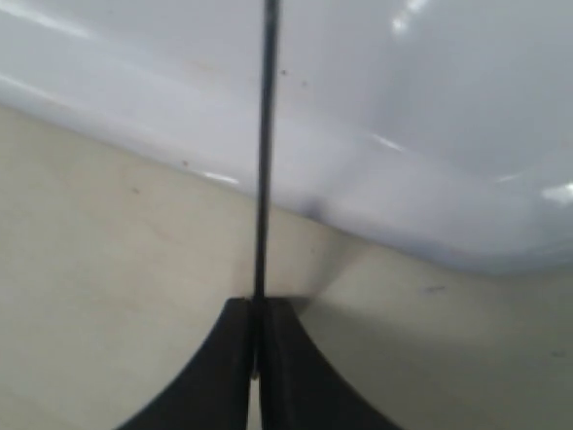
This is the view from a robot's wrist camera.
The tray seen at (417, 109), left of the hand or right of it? right
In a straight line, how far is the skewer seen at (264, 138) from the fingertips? approximately 52 millimetres
